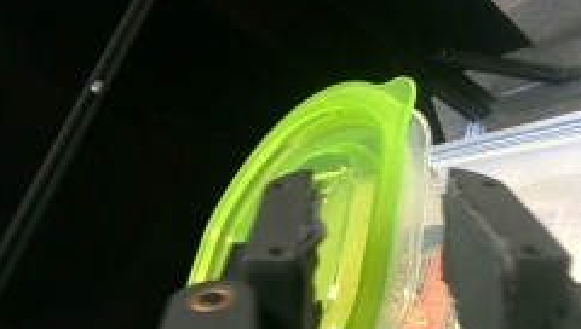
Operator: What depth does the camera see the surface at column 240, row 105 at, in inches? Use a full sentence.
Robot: The camera sees the surface at column 240, row 105 at a depth of 52.6 in.
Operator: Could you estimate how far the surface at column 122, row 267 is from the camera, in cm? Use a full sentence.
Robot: The depth of the surface at column 122, row 267 is 115.2 cm.
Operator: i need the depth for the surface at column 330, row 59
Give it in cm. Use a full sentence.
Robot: From the lens, the surface at column 330, row 59 is about 143.9 cm away.
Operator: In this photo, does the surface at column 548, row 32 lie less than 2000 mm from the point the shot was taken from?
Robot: Yep.
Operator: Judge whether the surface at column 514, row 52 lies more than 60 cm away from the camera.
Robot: Yep.
